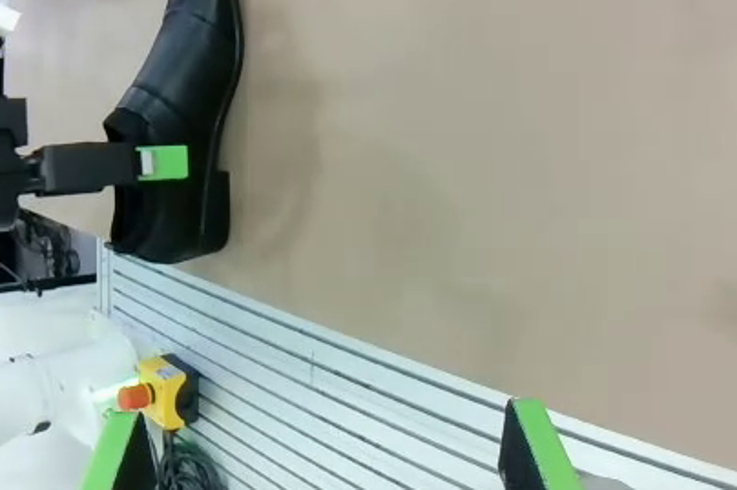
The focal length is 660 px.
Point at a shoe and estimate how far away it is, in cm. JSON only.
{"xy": [166, 223], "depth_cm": 51.3}
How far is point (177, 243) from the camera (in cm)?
52.7
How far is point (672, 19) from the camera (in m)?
0.293
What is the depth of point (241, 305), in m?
0.798
